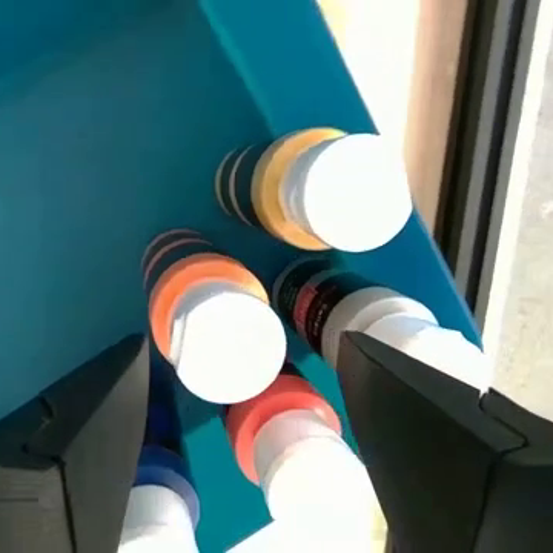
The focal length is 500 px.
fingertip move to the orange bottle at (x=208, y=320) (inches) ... left: 0.4, up: 0.2, forward: 0.4
